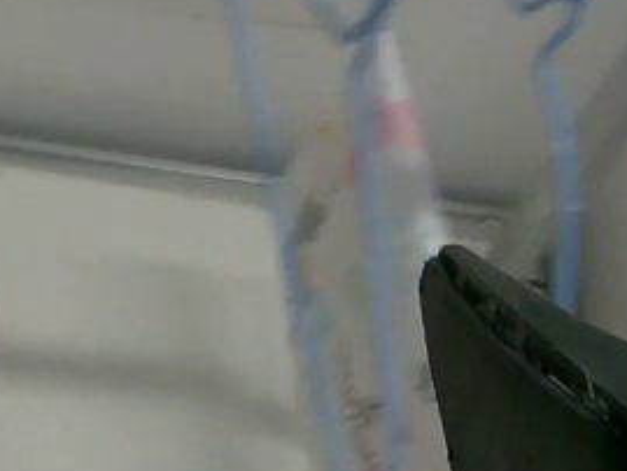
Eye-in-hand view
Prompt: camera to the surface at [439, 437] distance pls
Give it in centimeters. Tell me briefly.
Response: Estimated at 40.4 centimeters.

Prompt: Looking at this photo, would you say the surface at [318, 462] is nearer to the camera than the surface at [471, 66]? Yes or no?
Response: Yes.

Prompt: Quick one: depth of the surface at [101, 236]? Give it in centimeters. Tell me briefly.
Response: 71.2 centimeters or so.

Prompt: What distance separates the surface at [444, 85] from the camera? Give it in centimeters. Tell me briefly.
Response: 73.4 centimeters or so.

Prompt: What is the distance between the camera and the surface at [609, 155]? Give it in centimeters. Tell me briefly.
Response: Roughly 36.8 centimeters from the viewpoint.

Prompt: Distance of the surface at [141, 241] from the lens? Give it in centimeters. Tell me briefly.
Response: Around 71.9 centimeters.

